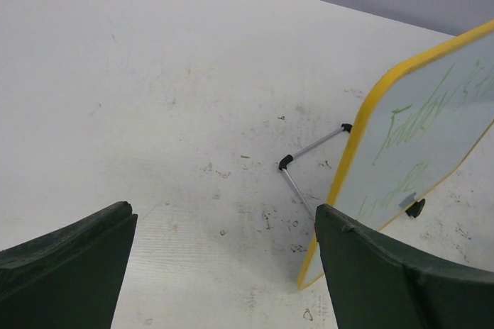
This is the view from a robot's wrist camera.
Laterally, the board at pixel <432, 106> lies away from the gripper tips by 0.150 meters to the right.
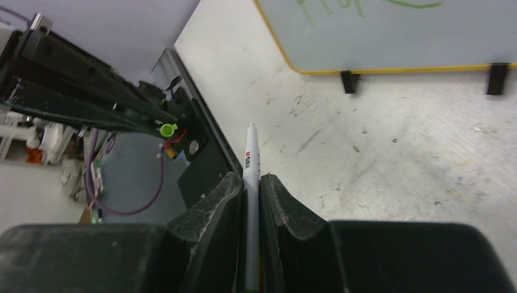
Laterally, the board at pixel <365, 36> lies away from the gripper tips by 0.120 meters to the right.
